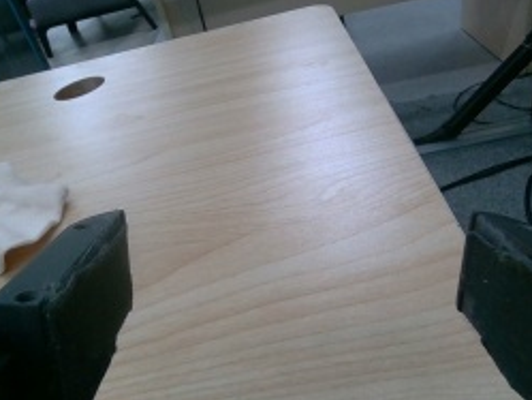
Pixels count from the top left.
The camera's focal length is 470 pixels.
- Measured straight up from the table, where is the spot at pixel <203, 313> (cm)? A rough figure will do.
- Its height is 0 centimeters.
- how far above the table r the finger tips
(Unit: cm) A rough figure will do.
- The tips are 6 centimeters up.
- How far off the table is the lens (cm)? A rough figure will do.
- The camera is at 14 centimeters.
